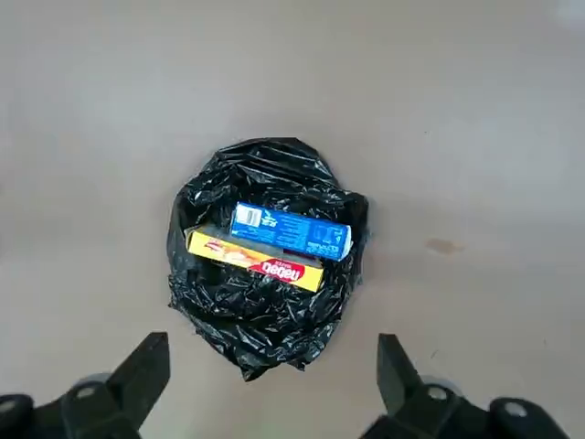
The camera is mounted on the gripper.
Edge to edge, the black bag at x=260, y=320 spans 0.33 meters.
